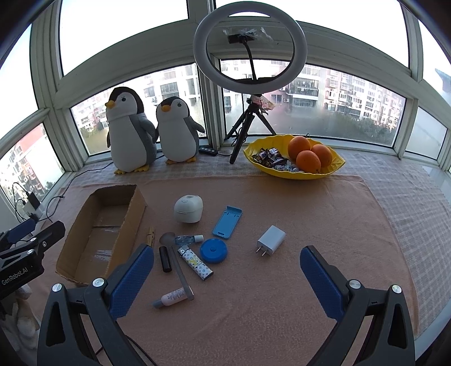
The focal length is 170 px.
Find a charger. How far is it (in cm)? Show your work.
Pixel: (271, 239)
Edge pixels: (261, 251), (280, 229)
Span in the image = sqrt((280 - 261)^2 + (251 - 229)^2) = 29 px
Actual span ≈ 5.4 cm
Distance = focal length * actual span / span in the image = 170 * 5.4 / 29 = 31.7 cm
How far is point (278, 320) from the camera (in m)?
0.21
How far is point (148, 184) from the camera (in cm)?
48.5
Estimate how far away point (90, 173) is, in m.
0.59
